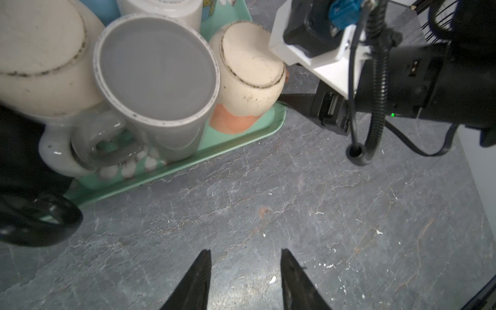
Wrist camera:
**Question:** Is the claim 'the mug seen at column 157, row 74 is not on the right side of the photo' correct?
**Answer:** yes

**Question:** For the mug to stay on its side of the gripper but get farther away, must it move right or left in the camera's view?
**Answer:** left

